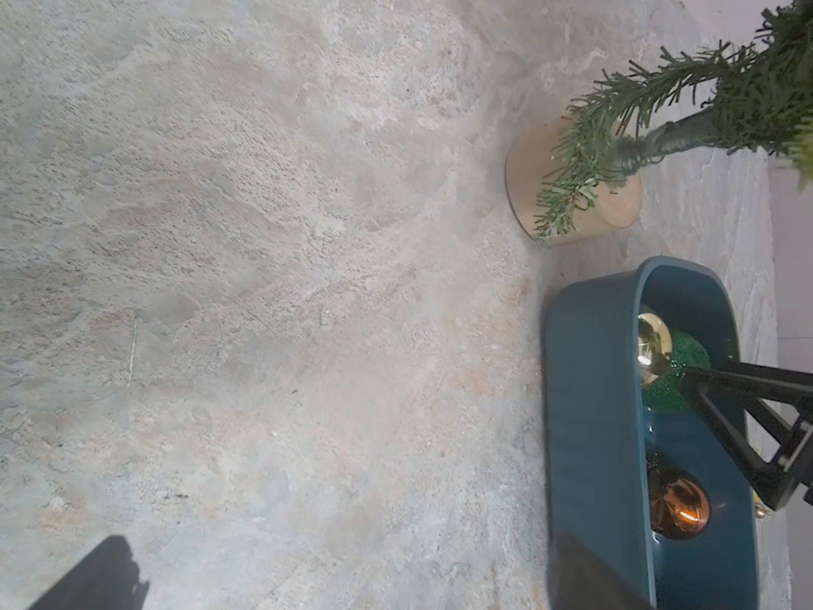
Input: Looking at the image, is the copper bauble at (678, 507) situated on the gripper's left or right? Tell me briefly.
Output: Right!
Input: What distance separates the copper bauble at (678, 507) from the camera? I need it in inches. A rough figure will do. Tell me briefly.
Output: Roughly 14in from the viewpoint.
